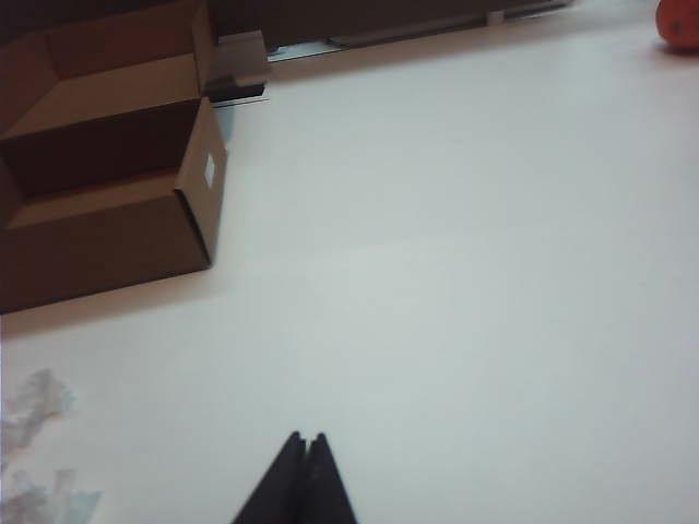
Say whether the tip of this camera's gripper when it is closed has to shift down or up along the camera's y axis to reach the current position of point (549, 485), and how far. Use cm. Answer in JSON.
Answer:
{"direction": "down", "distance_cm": 5.1}

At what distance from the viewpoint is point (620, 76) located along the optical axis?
0.481 m

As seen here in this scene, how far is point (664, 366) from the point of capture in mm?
227

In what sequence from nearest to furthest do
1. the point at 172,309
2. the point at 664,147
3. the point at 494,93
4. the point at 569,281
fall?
1. the point at 569,281
2. the point at 172,309
3. the point at 664,147
4. the point at 494,93

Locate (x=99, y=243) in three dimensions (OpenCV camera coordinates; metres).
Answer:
(-0.165, -0.011, 0.322)

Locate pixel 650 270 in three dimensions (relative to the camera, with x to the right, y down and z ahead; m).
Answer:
(0.163, 0.005, 0.276)

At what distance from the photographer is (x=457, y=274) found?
0.298 metres

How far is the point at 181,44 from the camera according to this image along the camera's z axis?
1.955 feet

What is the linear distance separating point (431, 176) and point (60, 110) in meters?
0.383

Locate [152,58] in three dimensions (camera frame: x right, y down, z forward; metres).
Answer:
(-0.244, -0.243, 0.600)

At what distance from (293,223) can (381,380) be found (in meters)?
0.165

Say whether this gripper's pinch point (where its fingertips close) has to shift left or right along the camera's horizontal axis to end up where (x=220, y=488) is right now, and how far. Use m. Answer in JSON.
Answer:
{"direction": "left", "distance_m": 0.050}

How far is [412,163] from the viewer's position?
0.415 meters

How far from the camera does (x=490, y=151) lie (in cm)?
40.9

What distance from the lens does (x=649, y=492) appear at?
186 millimetres

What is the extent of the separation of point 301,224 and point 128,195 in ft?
0.610

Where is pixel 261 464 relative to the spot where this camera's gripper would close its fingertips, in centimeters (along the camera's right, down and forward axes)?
(-3.3, 5.4, 12.7)

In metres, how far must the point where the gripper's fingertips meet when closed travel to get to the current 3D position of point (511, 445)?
0.142

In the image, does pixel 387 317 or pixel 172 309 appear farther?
pixel 172 309

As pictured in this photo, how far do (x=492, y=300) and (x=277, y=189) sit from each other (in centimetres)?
21.7

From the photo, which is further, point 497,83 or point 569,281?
point 497,83

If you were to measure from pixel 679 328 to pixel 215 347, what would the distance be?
9.51 inches

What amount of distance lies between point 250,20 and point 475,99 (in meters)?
0.337

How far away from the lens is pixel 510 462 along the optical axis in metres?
0.204

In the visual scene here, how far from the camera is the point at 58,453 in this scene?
0.246 meters

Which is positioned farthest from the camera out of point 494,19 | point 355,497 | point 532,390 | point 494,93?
point 494,19

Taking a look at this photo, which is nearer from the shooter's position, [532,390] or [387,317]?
[532,390]
